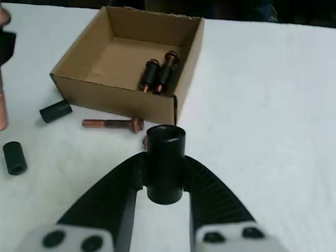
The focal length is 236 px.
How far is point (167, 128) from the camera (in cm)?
13.1
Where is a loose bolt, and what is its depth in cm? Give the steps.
Location: (112, 124)
Endpoints: (82, 126), (143, 126)
Size in the image = 143 - 82 = 61 px
Real size ~ 7.6 cm
Depth = focal length * real size / size in the image = 236 * 7.6 / 61 = 29.4 cm
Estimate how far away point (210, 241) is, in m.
0.07
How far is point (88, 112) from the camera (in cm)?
30.8
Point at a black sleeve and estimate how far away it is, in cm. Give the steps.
Location: (165, 158)
Endpoints: (163, 204), (166, 125)
Size in the image = sqrt((166 - 163)**2 + (204 - 125)**2) = 79 px
Real size ~ 4.4 cm
Depth = focal length * real size / size in the image = 236 * 4.4 / 79 = 13.1 cm
